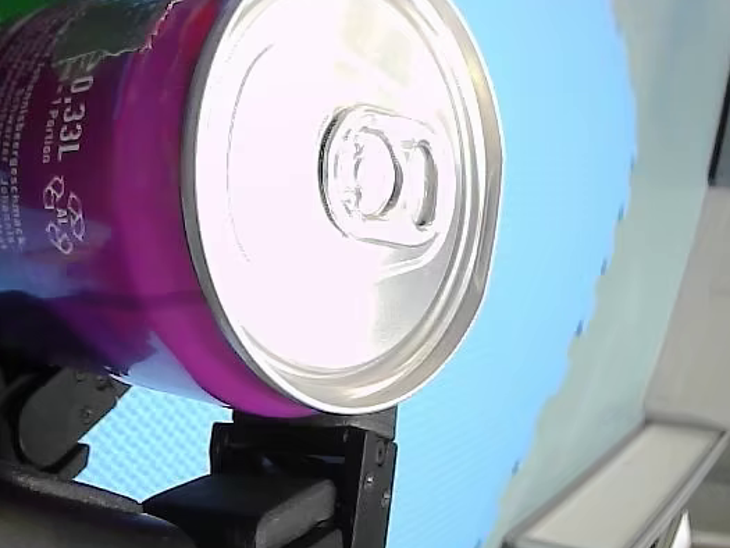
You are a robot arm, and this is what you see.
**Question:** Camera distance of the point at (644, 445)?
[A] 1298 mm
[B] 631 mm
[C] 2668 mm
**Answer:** A

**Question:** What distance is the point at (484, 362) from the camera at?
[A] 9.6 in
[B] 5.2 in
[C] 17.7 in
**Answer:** C

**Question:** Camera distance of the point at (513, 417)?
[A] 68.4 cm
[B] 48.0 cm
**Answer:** B

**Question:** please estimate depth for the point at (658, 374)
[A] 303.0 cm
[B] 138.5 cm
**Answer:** B

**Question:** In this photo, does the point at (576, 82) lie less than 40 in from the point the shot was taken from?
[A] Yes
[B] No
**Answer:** A

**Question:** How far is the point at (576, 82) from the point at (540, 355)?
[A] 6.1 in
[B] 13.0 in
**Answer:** A

